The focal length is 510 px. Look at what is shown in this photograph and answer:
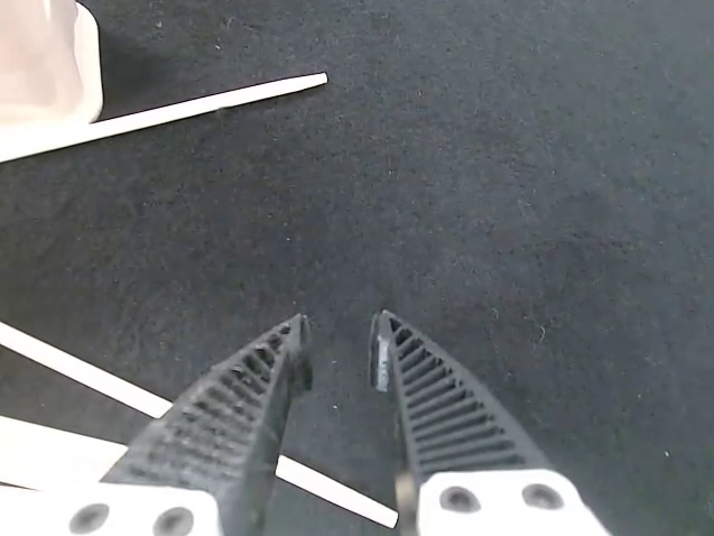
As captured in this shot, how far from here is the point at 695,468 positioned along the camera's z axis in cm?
17.9

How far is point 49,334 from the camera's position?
0.172 meters

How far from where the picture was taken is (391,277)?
0.191 m

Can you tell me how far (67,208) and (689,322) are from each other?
0.239 m

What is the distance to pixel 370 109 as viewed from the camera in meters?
0.215

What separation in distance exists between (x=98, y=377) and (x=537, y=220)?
17.1cm

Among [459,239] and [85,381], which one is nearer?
[85,381]

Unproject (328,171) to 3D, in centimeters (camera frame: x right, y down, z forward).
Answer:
(-1.1, -3.9, 20.3)

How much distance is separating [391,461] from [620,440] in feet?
0.265

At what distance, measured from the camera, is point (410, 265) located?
193 millimetres

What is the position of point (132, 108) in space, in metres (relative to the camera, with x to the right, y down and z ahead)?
(-0.090, -0.064, 0.204)

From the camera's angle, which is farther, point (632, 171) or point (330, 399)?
point (632, 171)

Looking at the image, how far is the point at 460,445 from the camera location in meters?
0.091

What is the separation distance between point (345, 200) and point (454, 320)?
0.062 metres

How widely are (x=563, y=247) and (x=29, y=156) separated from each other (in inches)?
8.24

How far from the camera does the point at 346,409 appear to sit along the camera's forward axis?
0.566 feet

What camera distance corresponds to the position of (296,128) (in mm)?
208

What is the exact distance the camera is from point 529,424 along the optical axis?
0.584 ft

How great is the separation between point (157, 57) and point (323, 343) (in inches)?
5.51

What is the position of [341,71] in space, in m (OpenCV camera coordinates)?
(-0.007, -0.085, 0.220)

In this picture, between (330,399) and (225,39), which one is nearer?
(330,399)
